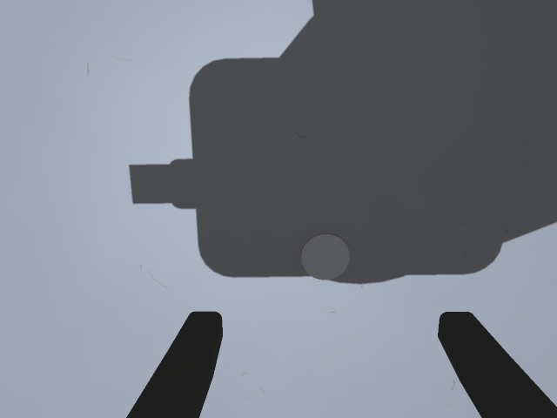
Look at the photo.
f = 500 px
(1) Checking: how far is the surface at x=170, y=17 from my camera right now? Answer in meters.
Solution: About 0.223 m
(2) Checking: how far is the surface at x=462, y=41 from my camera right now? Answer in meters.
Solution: About 0.226 m
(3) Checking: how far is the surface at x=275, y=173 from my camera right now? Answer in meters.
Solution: About 0.243 m
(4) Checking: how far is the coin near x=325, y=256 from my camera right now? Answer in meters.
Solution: About 0.252 m
